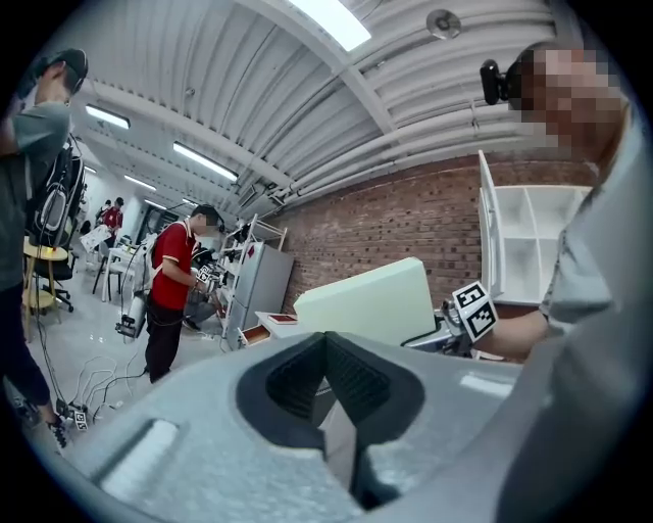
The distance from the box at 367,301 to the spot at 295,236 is 2.3 metres.
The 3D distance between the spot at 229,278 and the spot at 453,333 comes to 3.1 metres.
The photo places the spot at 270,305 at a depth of 2.0 metres.
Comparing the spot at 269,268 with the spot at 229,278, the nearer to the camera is the spot at 269,268.
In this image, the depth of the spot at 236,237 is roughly 2.6 metres.
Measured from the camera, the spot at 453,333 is 0.2 metres away.
